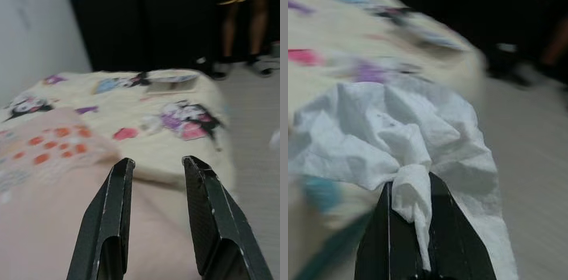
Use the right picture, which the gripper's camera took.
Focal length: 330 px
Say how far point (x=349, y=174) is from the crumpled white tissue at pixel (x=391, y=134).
About 2.1 cm apart.

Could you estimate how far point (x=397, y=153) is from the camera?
I'd estimate 11.4 cm.

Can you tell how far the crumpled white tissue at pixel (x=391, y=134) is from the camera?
About 11.6 cm from the camera.

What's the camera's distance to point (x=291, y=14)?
81.8 cm.

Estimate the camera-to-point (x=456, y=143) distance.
Point (x=456, y=143) sits about 12.3 cm away.

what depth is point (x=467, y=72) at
The camera is 93.6 cm from point (x=467, y=72).

